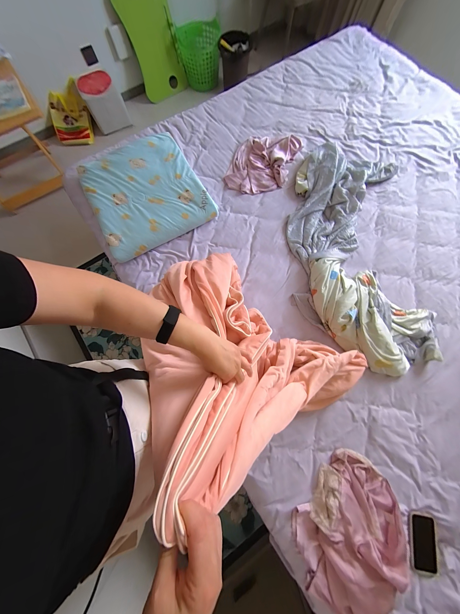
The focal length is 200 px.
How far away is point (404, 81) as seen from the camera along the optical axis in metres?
1.178

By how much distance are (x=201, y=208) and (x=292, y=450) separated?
0.958 m

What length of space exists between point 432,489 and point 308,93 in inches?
73.09

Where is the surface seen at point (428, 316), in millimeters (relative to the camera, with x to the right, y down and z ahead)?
(771, 36, 789)

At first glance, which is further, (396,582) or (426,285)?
(426,285)

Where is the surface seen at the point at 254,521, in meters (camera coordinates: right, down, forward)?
(0.133, 1.185, 1.126)

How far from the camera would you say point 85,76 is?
1.305 meters

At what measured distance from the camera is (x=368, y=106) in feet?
3.729

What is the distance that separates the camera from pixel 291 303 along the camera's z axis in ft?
2.646

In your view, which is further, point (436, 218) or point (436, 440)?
point (436, 218)

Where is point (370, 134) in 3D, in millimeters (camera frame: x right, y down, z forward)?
(734, -901, 1066)

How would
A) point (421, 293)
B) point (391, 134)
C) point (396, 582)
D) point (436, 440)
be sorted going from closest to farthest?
point (396, 582) → point (436, 440) → point (421, 293) → point (391, 134)

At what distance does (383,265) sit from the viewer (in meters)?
0.873

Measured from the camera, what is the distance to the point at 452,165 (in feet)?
3.286

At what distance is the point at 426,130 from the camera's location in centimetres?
106.0

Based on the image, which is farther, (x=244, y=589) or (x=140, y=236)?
(x=244, y=589)

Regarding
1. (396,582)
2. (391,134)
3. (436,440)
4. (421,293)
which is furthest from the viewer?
(391,134)

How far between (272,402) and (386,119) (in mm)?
1569

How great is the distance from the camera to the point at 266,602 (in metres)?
0.783

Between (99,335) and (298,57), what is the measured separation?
2106 mm

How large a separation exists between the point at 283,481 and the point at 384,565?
1.037 ft

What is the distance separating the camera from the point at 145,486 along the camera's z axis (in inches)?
14.58

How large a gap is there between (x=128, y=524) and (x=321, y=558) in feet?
2.132
